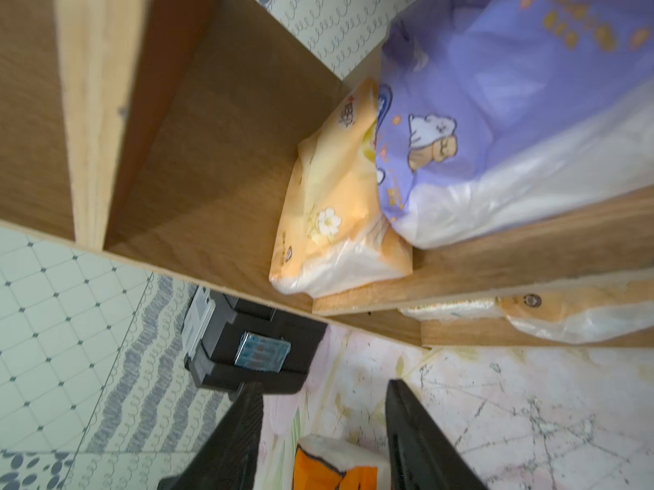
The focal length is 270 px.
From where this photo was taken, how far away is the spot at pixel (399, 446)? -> roughly 7.9 cm
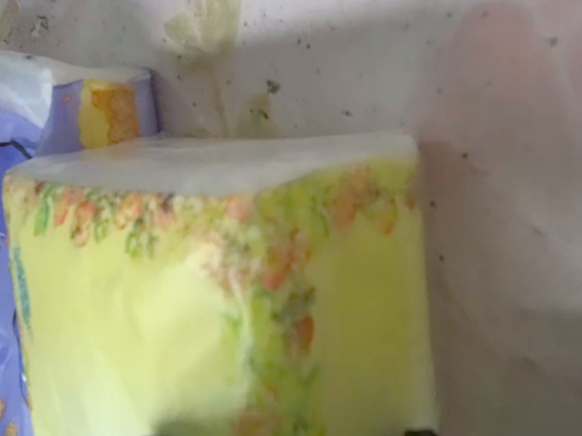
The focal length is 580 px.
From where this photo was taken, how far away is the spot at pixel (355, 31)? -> roughly 11.5 cm
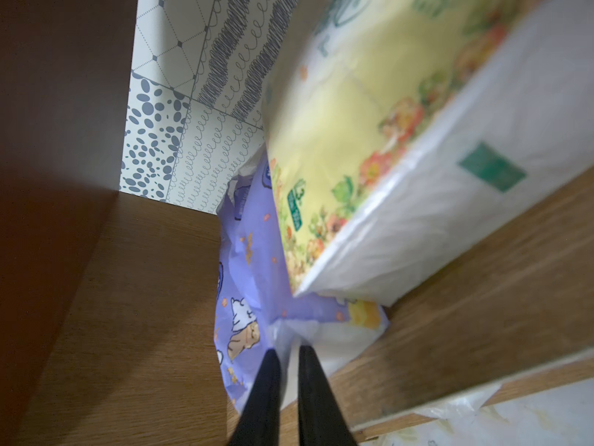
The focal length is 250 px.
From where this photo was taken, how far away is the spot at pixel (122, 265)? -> roughly 25.3 cm
